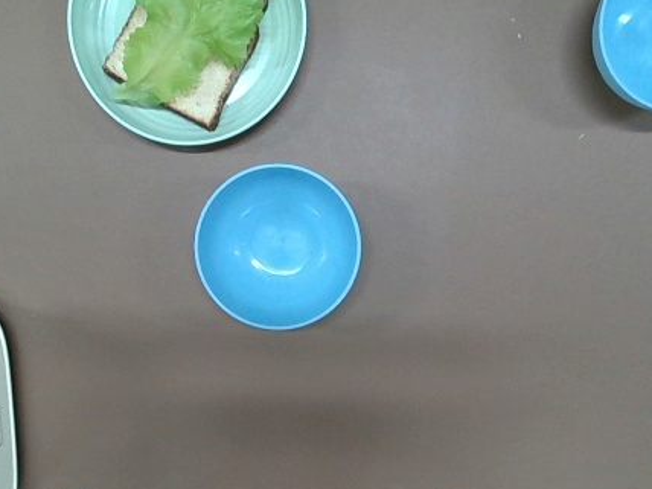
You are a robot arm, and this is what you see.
(1) Has the surface at [265, 153] got more than 0.9 metres of space between it and the camera? True or false?
Solution: False.
(2) distance camera the surface at [345, 15]
[meters]
Solution: 0.520
(3) Estimate, in the real 3D scene, the distance from the surface at [306, 191] to the surface at [265, 153]. [meters]
Solution: 0.059
(4) Estimate the true distance between the surface at [536, 207] and the surface at [284, 377]. [meters]
Solution: 0.271
